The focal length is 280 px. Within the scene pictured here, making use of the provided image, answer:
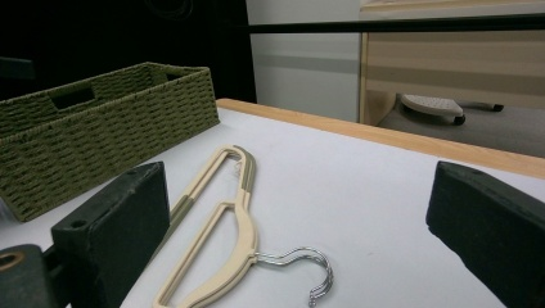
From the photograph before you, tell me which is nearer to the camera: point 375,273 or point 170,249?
point 375,273

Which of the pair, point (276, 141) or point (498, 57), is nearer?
point (276, 141)

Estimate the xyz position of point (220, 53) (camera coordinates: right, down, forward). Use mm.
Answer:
(-257, -504, 1395)

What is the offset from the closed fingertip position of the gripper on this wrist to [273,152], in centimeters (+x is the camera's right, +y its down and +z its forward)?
(-0.7, -0.9, 36.9)

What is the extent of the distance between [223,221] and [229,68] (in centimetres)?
124.9

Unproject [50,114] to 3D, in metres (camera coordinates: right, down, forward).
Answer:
(-0.463, -0.082, 0.579)

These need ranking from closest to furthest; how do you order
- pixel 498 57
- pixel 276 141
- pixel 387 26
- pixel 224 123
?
pixel 276 141 → pixel 224 123 → pixel 387 26 → pixel 498 57

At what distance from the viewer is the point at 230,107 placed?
0.72 metres

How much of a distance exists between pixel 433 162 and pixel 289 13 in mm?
1335

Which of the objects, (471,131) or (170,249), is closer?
(170,249)

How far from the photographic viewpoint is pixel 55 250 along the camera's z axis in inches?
2.32

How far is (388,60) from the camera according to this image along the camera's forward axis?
1.40 m

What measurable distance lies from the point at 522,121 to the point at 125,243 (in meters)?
2.21

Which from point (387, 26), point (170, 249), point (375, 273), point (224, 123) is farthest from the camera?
point (387, 26)

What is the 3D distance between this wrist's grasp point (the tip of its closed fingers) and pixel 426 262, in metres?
0.23

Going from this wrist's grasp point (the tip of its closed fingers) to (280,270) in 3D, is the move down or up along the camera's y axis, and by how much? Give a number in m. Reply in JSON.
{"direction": "down", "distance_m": 0.110}

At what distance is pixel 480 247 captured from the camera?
70 millimetres

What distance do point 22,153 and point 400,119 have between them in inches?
75.15

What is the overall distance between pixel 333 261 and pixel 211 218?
0.513ft

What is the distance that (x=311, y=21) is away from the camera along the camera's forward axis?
1.44 m

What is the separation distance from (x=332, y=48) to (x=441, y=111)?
0.80 m

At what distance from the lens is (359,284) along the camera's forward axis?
0.26 metres

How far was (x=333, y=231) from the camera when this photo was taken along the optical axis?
314 mm

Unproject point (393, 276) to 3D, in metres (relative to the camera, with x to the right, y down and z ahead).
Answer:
(0.113, 0.114, 0.258)

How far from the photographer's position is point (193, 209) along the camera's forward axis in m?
0.38

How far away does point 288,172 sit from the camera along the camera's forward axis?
0.42m

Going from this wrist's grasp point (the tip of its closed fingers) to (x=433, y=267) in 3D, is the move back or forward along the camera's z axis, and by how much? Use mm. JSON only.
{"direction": "forward", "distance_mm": 148}
